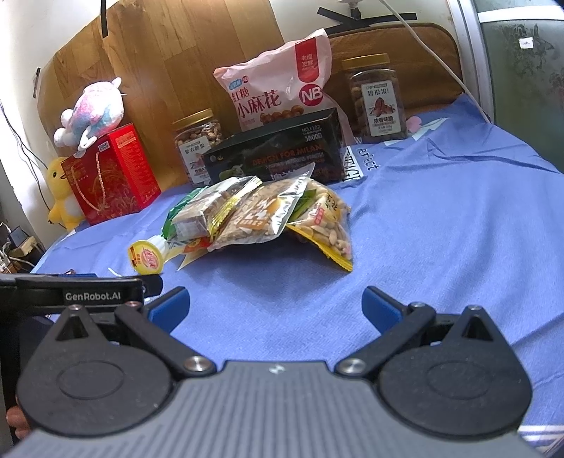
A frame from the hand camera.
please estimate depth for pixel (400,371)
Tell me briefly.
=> The camera is separated from pixel (400,371) by 4.9 cm.
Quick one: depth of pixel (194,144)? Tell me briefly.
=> In camera coordinates, pixel (194,144) has a depth of 48.7 cm.
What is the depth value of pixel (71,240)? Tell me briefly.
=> From the viewpoint of this photo, pixel (71,240) is 49.0 cm away.
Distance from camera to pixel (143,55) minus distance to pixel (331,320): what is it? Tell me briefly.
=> Behind pixel (331,320), at a greater camera distance, sits pixel (143,55), by 29.3 cm.
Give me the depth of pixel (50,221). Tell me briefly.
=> The camera is separated from pixel (50,221) by 55.4 cm.
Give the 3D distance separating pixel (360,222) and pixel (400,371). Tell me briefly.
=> From pixel (360,222) to pixel (400,371) it is 20.2 cm.
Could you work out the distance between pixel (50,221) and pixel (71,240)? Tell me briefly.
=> As the crow flies, pixel (50,221) to pixel (71,240) is 18.0 cm.
